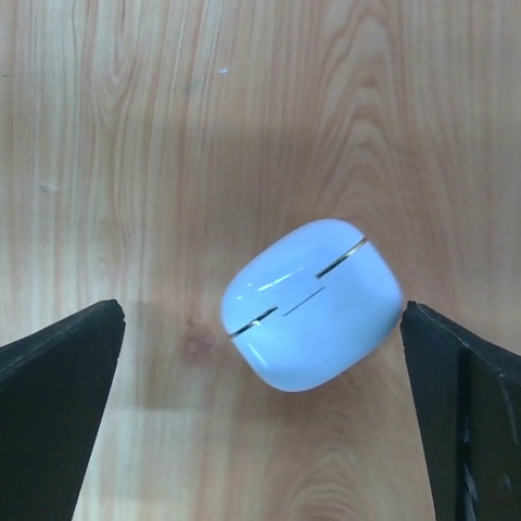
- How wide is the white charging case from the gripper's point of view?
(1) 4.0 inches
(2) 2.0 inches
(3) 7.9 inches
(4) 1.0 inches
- 2
